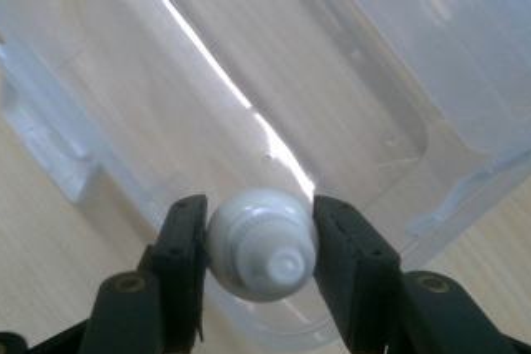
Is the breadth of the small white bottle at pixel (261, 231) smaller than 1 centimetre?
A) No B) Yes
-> A
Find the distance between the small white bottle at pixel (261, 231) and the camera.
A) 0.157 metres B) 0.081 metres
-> B
